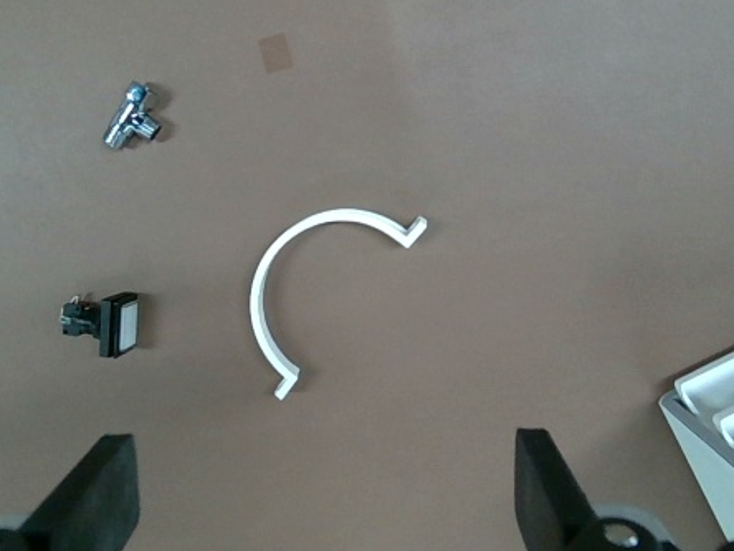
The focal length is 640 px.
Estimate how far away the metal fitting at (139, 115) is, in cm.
54.4
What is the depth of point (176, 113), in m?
0.548
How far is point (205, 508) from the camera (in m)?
0.576
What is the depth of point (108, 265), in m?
0.558
